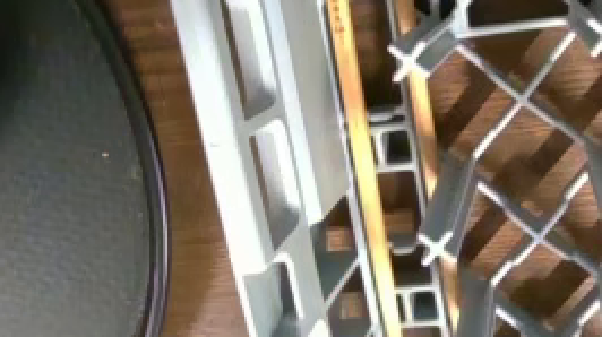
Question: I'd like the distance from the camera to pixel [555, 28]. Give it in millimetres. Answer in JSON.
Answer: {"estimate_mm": 258}

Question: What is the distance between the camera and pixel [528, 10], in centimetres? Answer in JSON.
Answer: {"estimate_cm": 26.0}

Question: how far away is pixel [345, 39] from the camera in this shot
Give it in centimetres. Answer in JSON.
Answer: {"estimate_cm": 27.1}

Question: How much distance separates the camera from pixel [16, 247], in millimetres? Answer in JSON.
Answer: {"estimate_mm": 367}

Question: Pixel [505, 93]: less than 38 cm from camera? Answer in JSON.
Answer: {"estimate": true}

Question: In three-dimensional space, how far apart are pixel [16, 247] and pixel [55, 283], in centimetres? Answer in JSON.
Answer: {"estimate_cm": 2.4}

